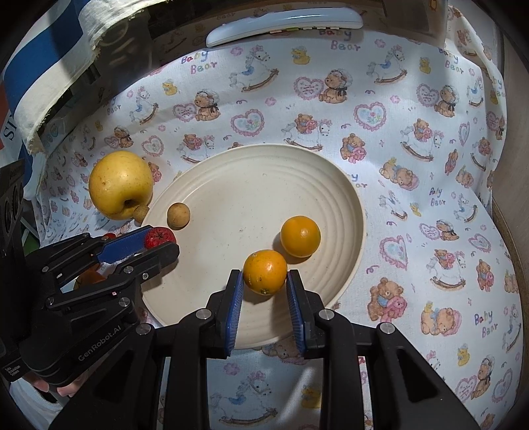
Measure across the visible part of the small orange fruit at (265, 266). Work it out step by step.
True size ≈ 2.7 cm
Edges: (259, 293), (269, 250)
Size in pixels = √((269 − 259)² + (293 − 250)²) = 44 px
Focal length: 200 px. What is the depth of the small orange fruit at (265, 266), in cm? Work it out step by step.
Depth = focal length × true size ÷ size in pixels = 200 × 2.7 ÷ 44 = 12.3 cm
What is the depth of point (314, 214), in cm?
16.6
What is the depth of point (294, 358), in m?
0.11
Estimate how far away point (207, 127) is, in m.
0.20
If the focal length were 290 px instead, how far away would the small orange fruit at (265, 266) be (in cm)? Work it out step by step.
Depth = focal length × true size ÷ size in pixels = 290 × 2.7 ÷ 44 = 17.8 cm
